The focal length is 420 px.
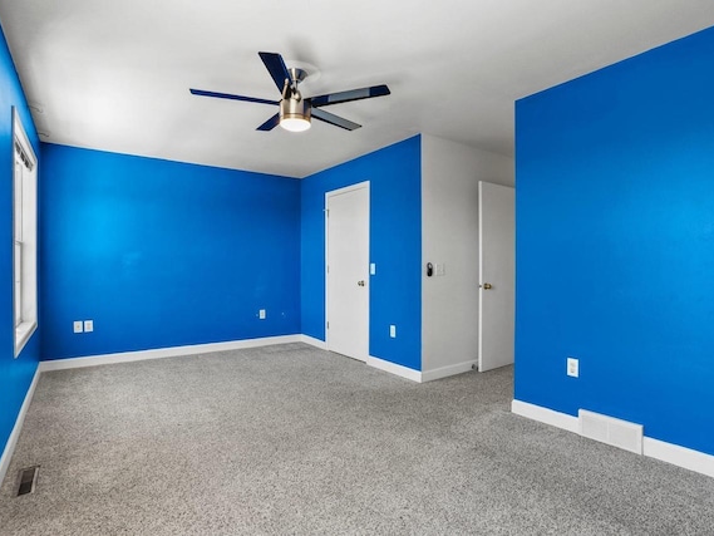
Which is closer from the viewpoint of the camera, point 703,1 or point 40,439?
point 703,1

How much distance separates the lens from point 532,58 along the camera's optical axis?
2.49m

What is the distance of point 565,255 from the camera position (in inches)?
111

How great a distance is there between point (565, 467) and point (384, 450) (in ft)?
3.31

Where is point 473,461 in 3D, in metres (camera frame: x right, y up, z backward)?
(0.66, -1.10, -2.35)

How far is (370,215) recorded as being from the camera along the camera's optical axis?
4657mm

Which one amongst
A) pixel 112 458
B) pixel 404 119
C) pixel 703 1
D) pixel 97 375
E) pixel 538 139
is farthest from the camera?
pixel 97 375

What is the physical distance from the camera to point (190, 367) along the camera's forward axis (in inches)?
181

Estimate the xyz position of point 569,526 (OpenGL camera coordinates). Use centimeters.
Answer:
(90, -110, -175)

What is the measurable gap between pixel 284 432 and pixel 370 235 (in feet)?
8.04

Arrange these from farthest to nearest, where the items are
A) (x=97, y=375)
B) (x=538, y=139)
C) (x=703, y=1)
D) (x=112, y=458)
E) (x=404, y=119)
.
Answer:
(x=97, y=375) > (x=404, y=119) > (x=538, y=139) > (x=112, y=458) > (x=703, y=1)

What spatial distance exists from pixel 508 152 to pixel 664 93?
223 cm

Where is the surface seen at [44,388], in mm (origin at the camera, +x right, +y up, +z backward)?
(-2775, -1071, -3813)

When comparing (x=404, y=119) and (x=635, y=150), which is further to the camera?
(x=404, y=119)

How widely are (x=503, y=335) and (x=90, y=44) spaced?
4179 mm

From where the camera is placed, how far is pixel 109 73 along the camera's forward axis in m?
2.80

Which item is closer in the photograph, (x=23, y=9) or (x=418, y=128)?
(x=23, y=9)

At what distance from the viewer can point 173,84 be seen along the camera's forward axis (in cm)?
294

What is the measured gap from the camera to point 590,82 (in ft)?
8.75

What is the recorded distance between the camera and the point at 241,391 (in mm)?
3712

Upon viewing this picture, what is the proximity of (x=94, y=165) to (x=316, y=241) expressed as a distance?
2.66 metres

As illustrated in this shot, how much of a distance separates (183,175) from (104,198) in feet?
2.93

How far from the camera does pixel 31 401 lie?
3.46 meters
